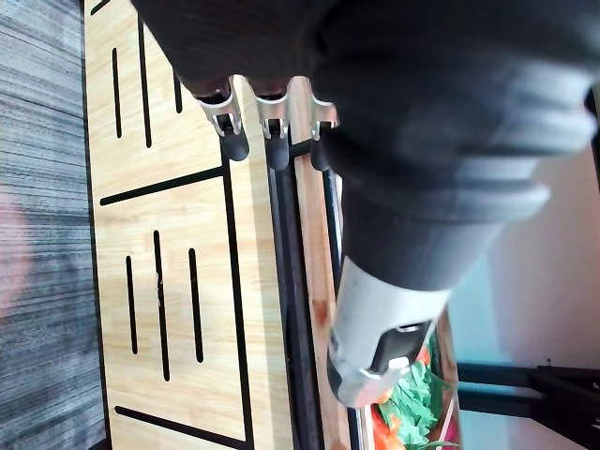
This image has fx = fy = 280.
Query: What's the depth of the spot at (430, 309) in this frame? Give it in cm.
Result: 7.2 cm
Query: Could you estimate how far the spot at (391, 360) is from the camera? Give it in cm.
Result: 8.3 cm
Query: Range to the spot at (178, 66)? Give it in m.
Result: 0.083 m
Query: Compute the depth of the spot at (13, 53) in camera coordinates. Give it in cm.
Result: 63.5 cm
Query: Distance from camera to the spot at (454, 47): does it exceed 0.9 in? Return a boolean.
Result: true
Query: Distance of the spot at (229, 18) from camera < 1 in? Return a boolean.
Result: false
